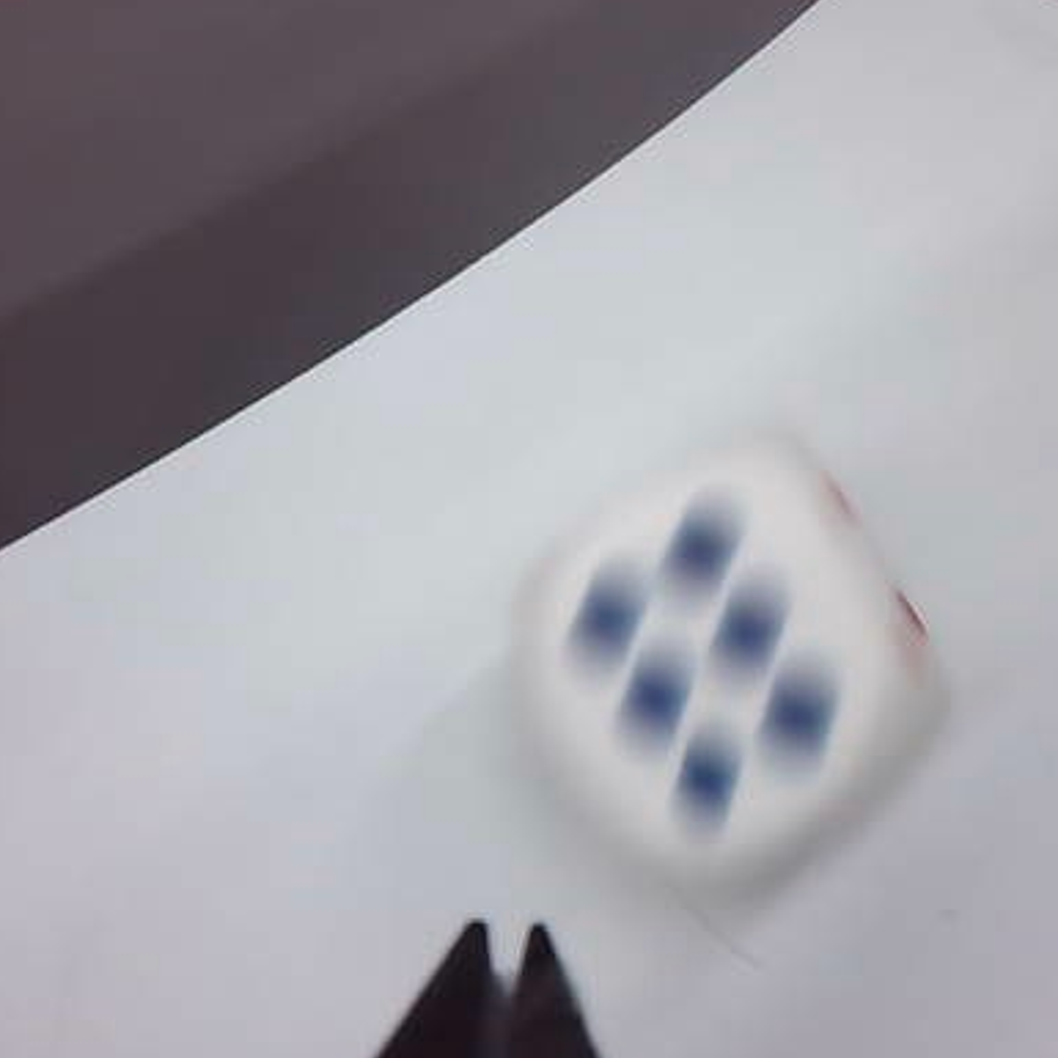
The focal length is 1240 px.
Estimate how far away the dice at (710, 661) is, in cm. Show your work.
Actual size ~ 12.1 cm
Edges: (612, 503), (823, 841)
Size in pixels = sqrt((823 - 612)**2 + (841 - 503)**2) = 398 px
Depth = focal length * actual size / size in pixels = 1240 * 12.1 / 398 = 37.7 cm
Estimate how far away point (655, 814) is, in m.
0.342
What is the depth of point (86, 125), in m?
0.704
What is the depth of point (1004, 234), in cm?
46.4
